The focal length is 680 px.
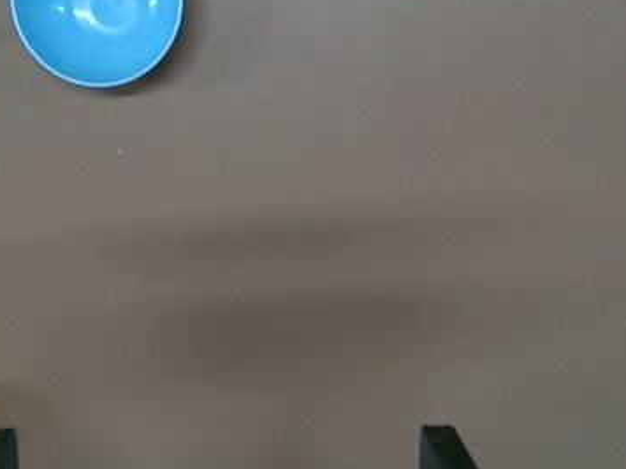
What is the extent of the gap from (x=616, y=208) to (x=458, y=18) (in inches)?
8.31

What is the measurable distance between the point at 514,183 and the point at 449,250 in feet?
0.258

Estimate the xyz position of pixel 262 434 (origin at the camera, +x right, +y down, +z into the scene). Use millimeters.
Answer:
(-48, 185, 645)

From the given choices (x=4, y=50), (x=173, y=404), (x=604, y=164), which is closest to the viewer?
(x=4, y=50)

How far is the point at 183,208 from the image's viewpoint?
588mm

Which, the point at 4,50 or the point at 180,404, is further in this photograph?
the point at 180,404

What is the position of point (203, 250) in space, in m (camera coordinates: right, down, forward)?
(-0.098, 0.013, 0.598)

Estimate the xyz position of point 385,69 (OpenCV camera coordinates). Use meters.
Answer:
(0.060, -0.137, 0.562)

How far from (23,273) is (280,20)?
32.0 cm

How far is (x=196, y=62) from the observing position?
1.826 ft

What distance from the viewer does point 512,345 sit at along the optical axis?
625 mm

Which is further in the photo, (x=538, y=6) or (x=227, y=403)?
(x=227, y=403)

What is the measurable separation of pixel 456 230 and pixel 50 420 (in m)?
0.414

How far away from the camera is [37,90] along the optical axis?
0.560m

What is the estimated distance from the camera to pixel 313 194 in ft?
1.927

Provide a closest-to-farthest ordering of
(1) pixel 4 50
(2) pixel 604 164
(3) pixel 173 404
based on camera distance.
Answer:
1. (1) pixel 4 50
2. (2) pixel 604 164
3. (3) pixel 173 404

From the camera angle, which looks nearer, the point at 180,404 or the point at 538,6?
the point at 538,6

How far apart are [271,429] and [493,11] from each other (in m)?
0.416

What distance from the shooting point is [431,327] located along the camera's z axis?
620 millimetres

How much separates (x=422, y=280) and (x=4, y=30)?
418 millimetres

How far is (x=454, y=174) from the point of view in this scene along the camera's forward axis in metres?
0.585

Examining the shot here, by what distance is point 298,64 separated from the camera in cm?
55.9

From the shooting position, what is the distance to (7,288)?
604 mm
